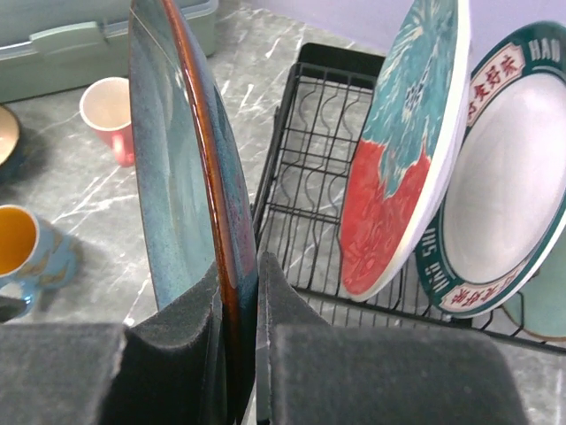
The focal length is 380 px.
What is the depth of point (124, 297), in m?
0.53
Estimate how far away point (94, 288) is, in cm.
53.1
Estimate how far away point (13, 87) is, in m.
0.58
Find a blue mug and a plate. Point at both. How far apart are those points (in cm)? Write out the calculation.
Blue mug: pixel (20, 243), depth ≈ 50.6 cm
Plate: pixel (492, 234), depth ≈ 26.5 cm
Offset in the image plane ≈ 48.2 cm
Depth offset = 50.6 - 26.5 = 24.1 cm
Straight-line distance = sqrt(offset in the image plane^2 + depth offset^2) = sqrt(48.2^2 + 24.1^2) = 53.9 cm
